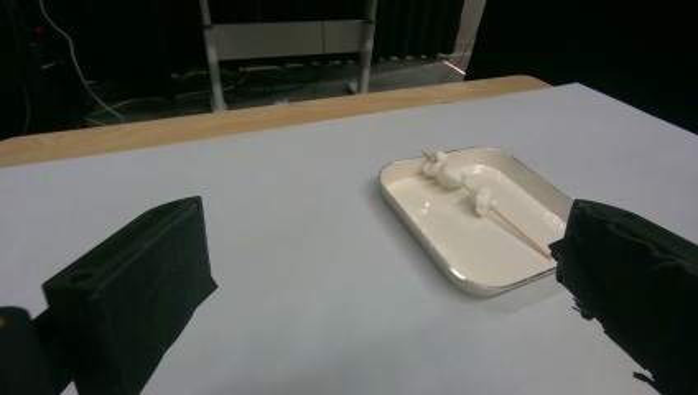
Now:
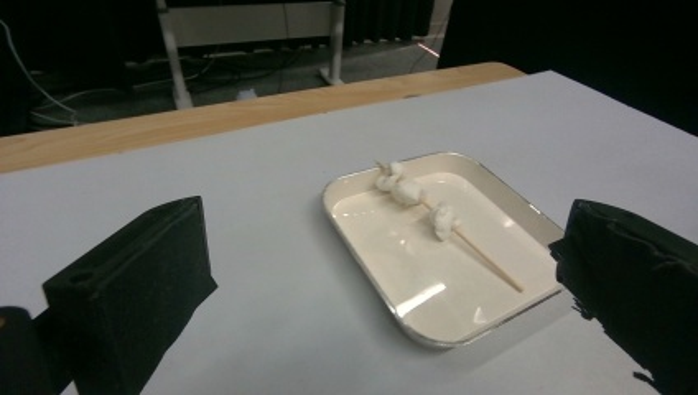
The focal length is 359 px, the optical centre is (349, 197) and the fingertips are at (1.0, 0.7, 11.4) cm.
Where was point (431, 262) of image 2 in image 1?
[473, 234]
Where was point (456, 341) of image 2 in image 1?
[500, 286]
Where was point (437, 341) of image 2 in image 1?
[484, 285]
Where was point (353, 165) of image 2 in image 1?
[398, 156]
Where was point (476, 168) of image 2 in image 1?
[510, 161]
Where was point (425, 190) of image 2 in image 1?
[466, 175]
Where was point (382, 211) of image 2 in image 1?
[429, 193]
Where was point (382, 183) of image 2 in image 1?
[429, 169]
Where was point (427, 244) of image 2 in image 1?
[468, 220]
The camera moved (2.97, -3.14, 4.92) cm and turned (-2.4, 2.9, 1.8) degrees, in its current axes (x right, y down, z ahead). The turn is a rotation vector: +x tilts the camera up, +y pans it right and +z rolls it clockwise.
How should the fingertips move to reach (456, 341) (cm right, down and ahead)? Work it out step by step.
Match in image 1: (500, 286)
Lens distortion: small
Without the rotation = (500, 286) rotated by (2.4, -2.9, -1.8) degrees = (480, 264)
Parallax in y = 264 − 341 = -77 px
Pixels from centre = 264 − 197 = 67 px
Depth = (focal length × move down − pixels from centre × move ahead) ÷ parallax = (359 × (-3.14) − 67 × 4.92) ÷ (-77) = (-1127.26 − 329.64) ÷ (-77) = -1456.9 ÷ (-77) = 18.9 cm
Right of the camera = (x − centre x) × depth ÷ focal length = (456 − 349) × 18.9 ÷ 359 = 5.6 cm
Down from the camera = (y − centre y) × depth ÷ focal length = (341 − 197) × 18.9 ÷ 359 = 7.6 cm
From the fingertips = (right, down, depth) − fingertips = (5.6, 7.6, 18.9) − (1.0, 0.7, 11.4) = (4.6, 6.9, 7.5) cm
Would closing now pinch that exact spot? no
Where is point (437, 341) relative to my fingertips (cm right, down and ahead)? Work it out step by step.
Match in image 1: (484, 285)
Lens distortion: small
Without the rotation = (484, 285) rotated by (2.4, -2.9, -1.8) degrees = (465, 264)
Parallax in y = 264 − 341 = -77 px
Pixels from centre = 264 − 197 = 67 px
Depth = (focal length × move down − pixels from centre × move ahead) ÷ parallax = (359 × (-3.14) − 67 × 4.92) ÷ (-77) = (-1127.26 − 329.64) ÷ (-77) = -1456.9 ÷ (-77) = 18.9 cm
Right of the camera = (x − centre x) × depth ÷ focal length = (437 − 349) × 18.9 ÷ 359 = 4.6 cm
Down from the camera = (y − centre y) × depth ÷ focal length = (341 − 197) × 18.9 ÷ 359 = 7.6 cm
From the fingertips = (right, down, depth) − fingertips = (4.6, 7.6, 18.9) − (1.0, 0.7, 11.4) = (3.6, 6.9, 7.5) cm
Would closing now pinch that exact spot? no
